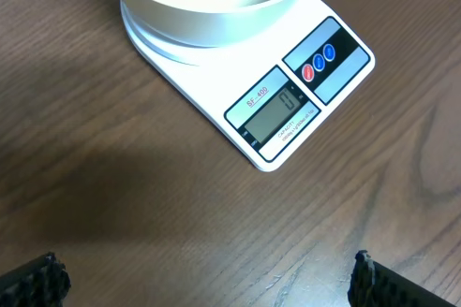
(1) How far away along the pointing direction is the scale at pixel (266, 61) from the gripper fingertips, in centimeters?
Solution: 20.0 centimeters in the pointing direction.
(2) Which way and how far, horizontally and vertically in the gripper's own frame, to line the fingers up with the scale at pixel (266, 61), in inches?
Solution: You'd move 1.8 inches to the right and 1.6 inches up.
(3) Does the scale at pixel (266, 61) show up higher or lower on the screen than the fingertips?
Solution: In the image, the scale at pixel (266, 61) appears higher than the fingertips.
